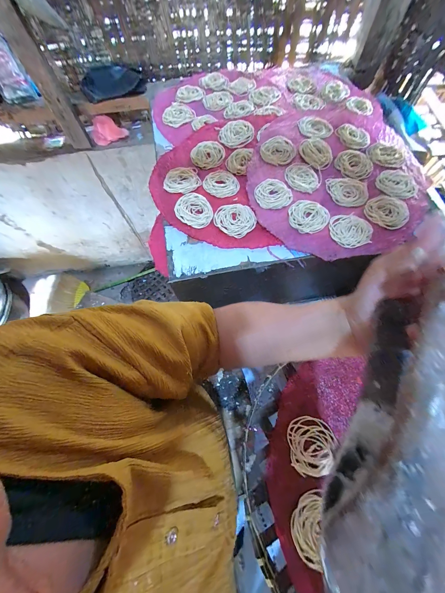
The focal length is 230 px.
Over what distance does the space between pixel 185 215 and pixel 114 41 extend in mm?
725

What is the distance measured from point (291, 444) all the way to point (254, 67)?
1.070 m

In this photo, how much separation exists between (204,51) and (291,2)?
0.280m

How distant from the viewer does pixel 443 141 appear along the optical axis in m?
0.676

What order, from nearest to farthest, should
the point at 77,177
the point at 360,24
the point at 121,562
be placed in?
1. the point at 121,562
2. the point at 360,24
3. the point at 77,177

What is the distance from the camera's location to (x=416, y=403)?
123 millimetres

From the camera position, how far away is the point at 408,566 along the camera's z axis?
0.349 feet

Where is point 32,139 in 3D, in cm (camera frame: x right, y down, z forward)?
(-70.8, -58.6, 85.5)

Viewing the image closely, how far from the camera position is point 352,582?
0.115 m

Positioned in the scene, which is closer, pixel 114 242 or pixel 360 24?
pixel 360 24

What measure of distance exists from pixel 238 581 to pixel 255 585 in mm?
31

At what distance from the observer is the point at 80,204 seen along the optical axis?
1.037 metres

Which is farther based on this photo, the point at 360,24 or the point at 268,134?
the point at 360,24

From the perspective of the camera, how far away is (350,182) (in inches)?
17.78

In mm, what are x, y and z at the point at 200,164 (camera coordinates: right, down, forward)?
(-48, -282, 490)

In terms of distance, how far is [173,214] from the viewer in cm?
43.9

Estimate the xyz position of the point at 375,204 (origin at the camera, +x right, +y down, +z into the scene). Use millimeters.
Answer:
(285, -172, 428)

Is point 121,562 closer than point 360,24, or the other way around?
point 121,562

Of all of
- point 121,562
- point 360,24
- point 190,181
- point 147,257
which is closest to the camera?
point 121,562

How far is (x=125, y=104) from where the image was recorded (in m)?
0.744

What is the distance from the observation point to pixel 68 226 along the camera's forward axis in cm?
114.4

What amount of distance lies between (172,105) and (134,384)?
0.639 meters

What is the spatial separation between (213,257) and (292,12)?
845 millimetres
